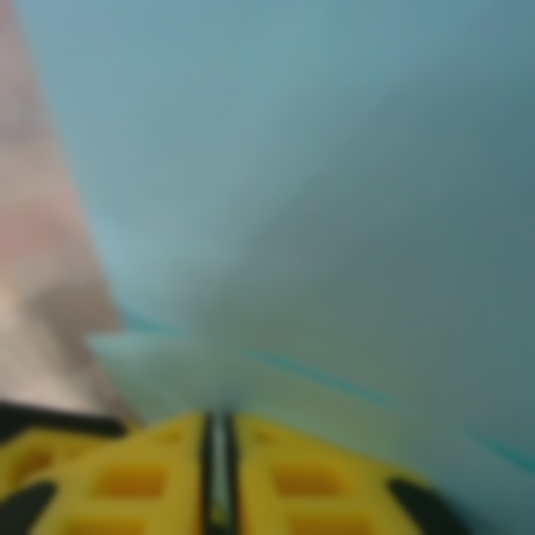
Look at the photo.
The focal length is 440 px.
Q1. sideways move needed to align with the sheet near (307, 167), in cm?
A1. right 1.1

